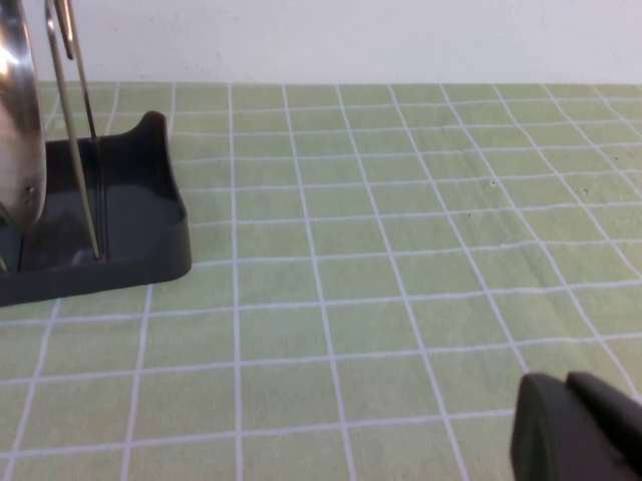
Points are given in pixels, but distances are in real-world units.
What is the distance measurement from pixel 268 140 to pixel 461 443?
0.962 feet

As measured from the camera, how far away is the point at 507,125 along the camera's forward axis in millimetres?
539

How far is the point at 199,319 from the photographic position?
1.121 feet

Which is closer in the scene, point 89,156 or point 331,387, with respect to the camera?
point 331,387

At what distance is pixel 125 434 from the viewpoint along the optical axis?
0.285 meters

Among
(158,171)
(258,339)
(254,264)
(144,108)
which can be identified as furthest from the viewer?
(144,108)

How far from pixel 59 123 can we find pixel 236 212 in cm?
19.0

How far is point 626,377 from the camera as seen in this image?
33.1cm

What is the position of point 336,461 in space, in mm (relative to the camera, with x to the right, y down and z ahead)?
(8, 96, 282)

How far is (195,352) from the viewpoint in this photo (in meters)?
0.324

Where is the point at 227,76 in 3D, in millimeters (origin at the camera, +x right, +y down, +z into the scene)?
(-84, -162, 560)

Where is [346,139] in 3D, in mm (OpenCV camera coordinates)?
(23, -95, 504)

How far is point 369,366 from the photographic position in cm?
32.5

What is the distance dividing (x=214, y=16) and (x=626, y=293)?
0.388 m

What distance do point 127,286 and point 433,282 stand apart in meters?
0.185

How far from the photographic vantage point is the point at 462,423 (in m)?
0.302

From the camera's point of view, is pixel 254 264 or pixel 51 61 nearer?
pixel 254 264

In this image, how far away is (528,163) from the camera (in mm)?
494

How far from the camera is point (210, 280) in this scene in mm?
366

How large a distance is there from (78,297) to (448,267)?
225 millimetres

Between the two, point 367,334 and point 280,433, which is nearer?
point 280,433

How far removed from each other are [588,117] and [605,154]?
0.209 feet

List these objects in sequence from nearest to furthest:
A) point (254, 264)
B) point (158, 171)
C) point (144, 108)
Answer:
point (254, 264) < point (158, 171) < point (144, 108)
